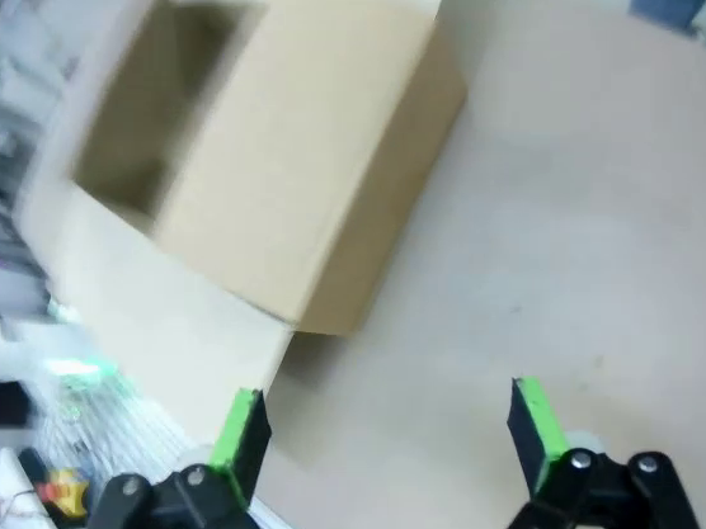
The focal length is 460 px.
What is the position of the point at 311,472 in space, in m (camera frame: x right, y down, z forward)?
(-0.040, 0.196, 0.403)

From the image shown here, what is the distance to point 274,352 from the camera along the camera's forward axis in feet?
1.063

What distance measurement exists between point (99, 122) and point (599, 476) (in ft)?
1.828

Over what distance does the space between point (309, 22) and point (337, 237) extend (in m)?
0.165

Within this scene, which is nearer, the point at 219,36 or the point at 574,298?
the point at 574,298

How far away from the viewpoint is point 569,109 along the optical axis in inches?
13.77

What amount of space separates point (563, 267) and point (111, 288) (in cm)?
42.7

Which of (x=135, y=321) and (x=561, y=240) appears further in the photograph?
(x=135, y=321)

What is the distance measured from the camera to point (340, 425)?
397mm

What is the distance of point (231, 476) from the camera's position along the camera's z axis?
10.1cm

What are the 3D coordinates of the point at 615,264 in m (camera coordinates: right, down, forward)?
(0.202, 0.000, 0.315)

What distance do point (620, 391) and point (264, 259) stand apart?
281 millimetres

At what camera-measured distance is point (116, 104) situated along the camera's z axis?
469 millimetres

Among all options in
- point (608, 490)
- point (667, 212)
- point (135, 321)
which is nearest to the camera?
point (608, 490)

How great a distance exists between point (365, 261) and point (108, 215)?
292 millimetres

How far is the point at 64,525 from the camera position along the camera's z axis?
71.3cm

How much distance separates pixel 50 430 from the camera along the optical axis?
0.856 metres

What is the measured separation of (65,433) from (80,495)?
0.502ft

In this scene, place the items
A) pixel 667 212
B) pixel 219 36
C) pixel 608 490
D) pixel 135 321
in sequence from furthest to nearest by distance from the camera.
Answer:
1. pixel 219 36
2. pixel 135 321
3. pixel 667 212
4. pixel 608 490

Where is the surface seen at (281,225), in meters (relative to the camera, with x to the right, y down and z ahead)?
(-0.050, -0.027, 0.314)

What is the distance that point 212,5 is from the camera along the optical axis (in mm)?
447

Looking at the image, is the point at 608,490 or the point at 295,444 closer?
the point at 608,490

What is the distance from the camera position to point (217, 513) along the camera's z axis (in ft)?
0.276
